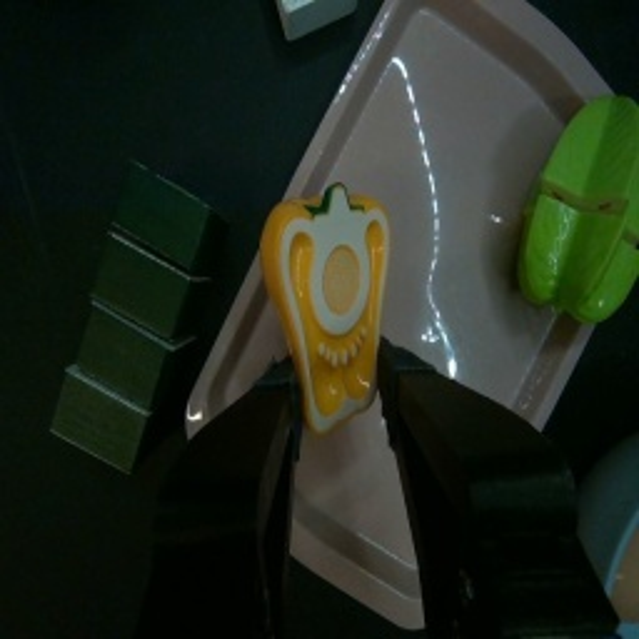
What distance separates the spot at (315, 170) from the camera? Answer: About 0.174 m.
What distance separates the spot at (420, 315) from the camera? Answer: About 0.185 m.
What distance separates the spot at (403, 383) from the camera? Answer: About 0.110 m.
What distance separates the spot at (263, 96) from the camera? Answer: About 0.182 m.
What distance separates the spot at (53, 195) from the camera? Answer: About 0.177 m.
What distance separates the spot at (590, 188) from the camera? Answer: About 0.148 m.
